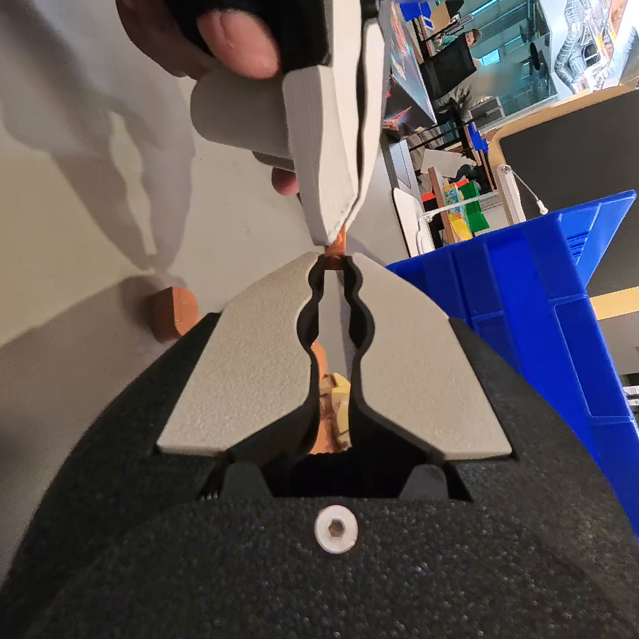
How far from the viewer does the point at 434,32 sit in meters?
3.961

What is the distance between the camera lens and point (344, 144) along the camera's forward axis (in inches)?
4.19

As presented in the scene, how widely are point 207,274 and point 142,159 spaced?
6.6 cm

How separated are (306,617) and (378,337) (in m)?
0.055

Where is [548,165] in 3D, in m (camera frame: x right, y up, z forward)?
(0.364, 0.248, 0.520)

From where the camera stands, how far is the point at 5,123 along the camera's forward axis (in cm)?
13.2

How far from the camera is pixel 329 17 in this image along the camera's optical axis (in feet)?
0.282

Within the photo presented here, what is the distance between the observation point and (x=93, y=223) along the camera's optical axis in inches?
6.04

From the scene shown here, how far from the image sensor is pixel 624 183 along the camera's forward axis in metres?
0.498

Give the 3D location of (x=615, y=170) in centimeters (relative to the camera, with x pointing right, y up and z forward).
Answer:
(45.5, 23.2, 49.9)

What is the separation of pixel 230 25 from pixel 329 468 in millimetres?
170

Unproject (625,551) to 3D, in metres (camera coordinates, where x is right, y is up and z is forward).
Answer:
(0.045, -0.033, 0.054)

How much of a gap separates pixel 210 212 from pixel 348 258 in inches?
4.86

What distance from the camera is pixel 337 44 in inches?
3.68

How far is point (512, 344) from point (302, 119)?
8.44 inches

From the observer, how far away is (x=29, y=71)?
14.1 cm

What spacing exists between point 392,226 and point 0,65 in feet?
1.408

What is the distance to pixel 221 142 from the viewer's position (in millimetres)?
122
